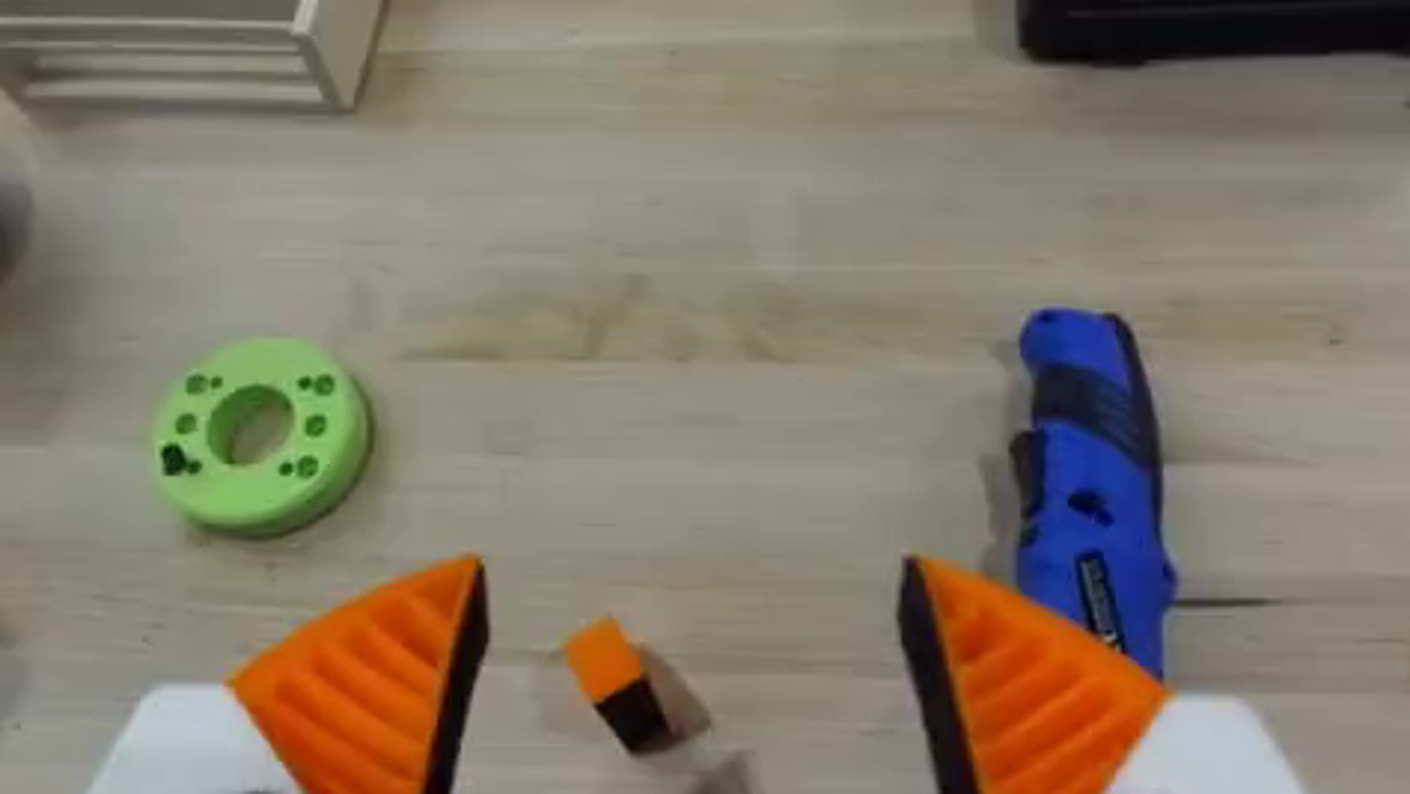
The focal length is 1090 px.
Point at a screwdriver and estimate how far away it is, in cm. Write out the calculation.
Location: (1096, 536)
Endpoints: (1018, 493), (1161, 493)
Apparent size = 1161 − 1018 = 143 px
True size ≈ 5.0 cm
Distance from the camera = focal length × true size ÷ apparent size = 1090 × 5.0 ÷ 143 = 38.1 cm
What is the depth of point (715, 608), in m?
0.430
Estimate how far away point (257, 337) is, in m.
0.498
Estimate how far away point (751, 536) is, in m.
0.440
